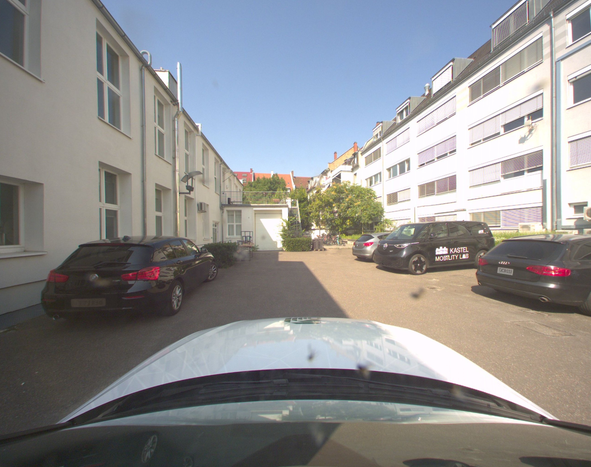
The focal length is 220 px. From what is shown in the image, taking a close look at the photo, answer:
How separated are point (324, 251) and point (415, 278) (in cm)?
1056

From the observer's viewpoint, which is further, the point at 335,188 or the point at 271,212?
the point at 335,188

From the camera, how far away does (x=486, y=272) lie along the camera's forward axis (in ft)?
16.0

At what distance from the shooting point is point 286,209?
19.6 m

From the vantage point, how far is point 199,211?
13.8 m

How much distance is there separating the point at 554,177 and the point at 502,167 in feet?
9.71

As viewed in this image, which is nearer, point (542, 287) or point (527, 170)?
point (542, 287)

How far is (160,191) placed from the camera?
34.0 feet

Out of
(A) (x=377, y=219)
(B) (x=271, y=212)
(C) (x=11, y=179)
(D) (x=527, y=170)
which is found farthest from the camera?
(A) (x=377, y=219)

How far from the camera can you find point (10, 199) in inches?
211

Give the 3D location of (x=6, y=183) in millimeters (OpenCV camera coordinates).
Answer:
(-5731, -986, 4543)

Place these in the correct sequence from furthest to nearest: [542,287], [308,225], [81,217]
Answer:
[308,225] > [81,217] > [542,287]

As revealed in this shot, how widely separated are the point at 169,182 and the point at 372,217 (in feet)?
77.2

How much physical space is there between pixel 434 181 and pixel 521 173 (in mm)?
6069

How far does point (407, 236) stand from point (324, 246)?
13098mm

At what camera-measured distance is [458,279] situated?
682cm

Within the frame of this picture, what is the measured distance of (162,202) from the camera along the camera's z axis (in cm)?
1042

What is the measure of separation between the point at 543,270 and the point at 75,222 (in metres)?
10.0

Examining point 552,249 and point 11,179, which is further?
point 11,179

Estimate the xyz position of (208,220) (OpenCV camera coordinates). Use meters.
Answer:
(-6.21, -0.89, 16.04)

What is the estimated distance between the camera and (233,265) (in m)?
10.0

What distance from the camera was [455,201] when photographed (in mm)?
17252

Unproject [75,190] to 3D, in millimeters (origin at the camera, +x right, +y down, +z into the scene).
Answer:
(-5396, -1041, 5582)
